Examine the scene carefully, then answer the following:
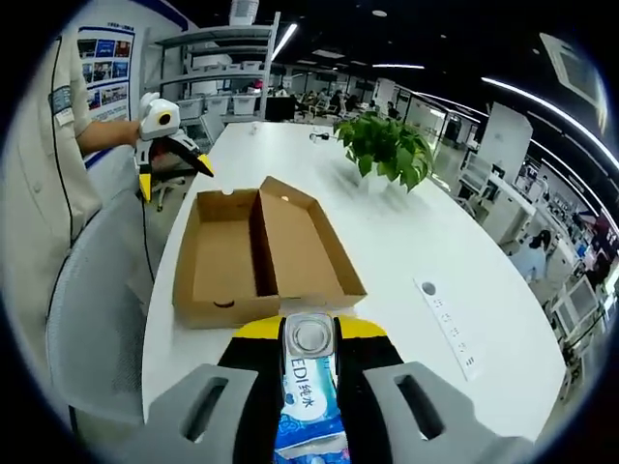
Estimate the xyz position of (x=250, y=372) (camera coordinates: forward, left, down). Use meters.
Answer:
(0.056, 0.021, 0.051)

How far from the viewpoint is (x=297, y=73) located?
17.063ft

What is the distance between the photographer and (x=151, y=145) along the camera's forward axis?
0.26 metres

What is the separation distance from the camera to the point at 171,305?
29.1 centimetres

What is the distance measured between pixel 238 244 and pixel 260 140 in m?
0.86

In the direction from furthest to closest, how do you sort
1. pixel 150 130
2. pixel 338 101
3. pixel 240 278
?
pixel 338 101 > pixel 240 278 > pixel 150 130

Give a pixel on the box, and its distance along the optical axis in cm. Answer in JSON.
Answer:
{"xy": [227, 256], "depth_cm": 40.5}

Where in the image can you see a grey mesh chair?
[92, 318]

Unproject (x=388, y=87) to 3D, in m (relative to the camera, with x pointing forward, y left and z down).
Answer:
(5.105, -2.524, -4.571)

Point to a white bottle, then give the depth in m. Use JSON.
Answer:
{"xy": [309, 334], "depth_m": 0.100}

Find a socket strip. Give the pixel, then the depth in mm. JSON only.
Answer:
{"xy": [442, 314], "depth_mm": 354}

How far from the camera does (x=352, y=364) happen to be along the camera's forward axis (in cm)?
6.3

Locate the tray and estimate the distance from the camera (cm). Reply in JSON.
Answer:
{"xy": [256, 253], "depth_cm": 42.3}

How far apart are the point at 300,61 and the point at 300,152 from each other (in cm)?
633.8

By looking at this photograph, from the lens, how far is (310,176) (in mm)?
771

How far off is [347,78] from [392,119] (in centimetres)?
659.0

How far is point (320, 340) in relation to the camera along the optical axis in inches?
3.84

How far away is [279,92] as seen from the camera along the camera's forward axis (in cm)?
496.1

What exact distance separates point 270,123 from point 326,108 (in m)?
4.71

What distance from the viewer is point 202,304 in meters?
0.23

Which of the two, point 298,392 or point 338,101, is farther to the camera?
point 338,101

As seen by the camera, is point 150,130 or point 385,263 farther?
point 385,263
